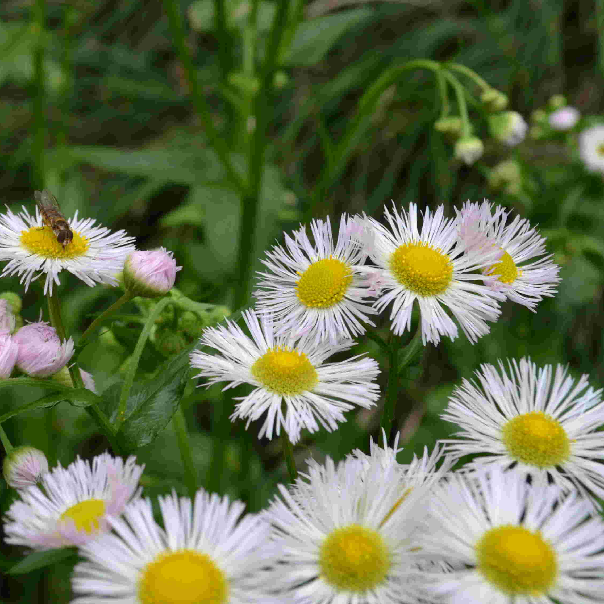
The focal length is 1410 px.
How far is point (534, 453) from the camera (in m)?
0.178
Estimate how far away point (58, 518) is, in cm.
16.6
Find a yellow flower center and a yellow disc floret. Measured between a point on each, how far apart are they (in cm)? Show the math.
Yellow flower center: pixel (182, 589), depth ≈ 15.7 cm
Yellow disc floret: pixel (517, 561), depth ≈ 15.5 cm
Difference in the image plane ≈ 3.7 cm
Depth difference = 15.7 − 15.5 = 0.2 cm
Total distance = √(difference in the image plane² + depth difference²) = √(3.7² + 0.2²) = 3.7 cm
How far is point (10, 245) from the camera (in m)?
0.199
